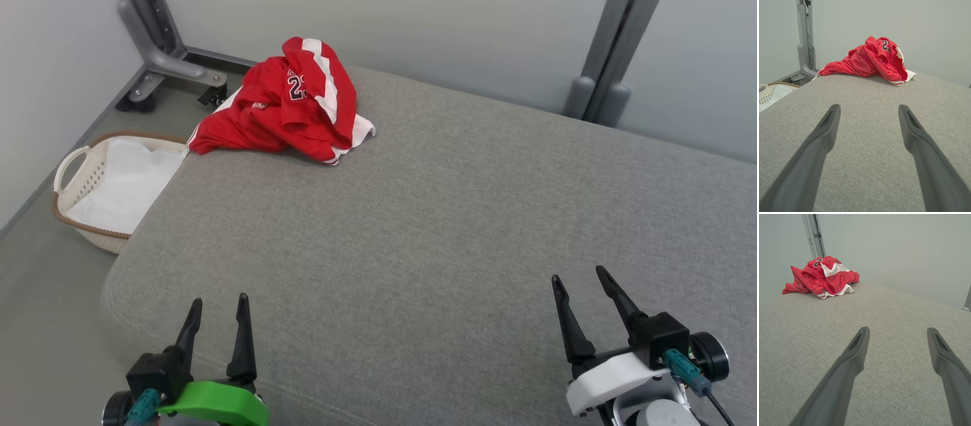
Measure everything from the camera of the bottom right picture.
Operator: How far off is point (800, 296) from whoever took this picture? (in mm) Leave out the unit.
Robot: 477
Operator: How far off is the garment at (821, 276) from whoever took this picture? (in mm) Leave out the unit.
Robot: 453
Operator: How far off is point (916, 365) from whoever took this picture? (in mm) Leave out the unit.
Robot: 208
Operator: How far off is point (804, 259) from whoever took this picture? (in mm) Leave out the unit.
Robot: 1031
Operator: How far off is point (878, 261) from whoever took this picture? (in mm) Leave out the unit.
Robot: 803
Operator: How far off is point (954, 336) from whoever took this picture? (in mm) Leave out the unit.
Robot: 246
